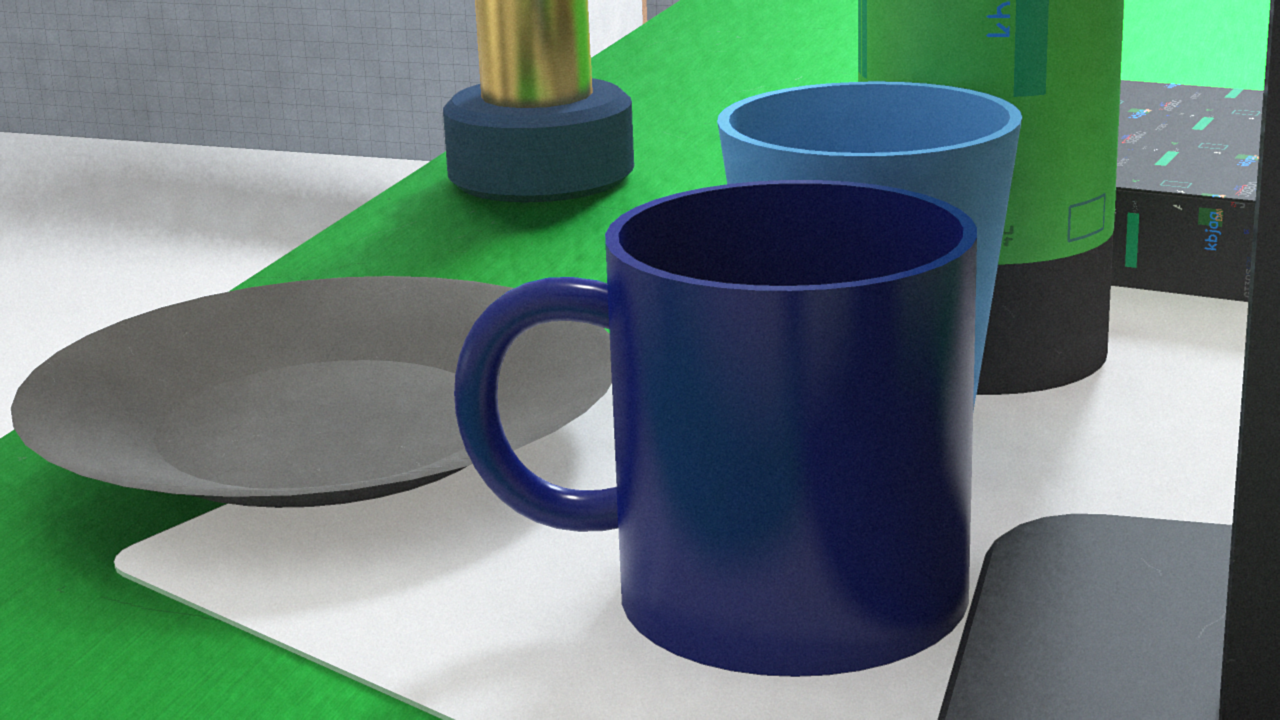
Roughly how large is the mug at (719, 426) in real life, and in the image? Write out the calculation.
True size ≈ 11.7 cm
Endpoints: (457, 420), (972, 432)
Size in the image = sqrt((972 - 457)^2 + (432 - 420)^2) = 515 px
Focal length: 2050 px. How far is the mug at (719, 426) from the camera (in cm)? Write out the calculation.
Distance = focal length * true size / size in the image = 2050 * 11.7 / 515 = 46.6 cm
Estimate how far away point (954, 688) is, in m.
0.421
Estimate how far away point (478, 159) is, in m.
0.804
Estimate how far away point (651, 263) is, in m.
0.480
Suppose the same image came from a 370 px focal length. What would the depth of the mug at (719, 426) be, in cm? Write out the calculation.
Distance = focal length * true size / size in the image = 370 * 11.7 / 515 = 8.4 cm
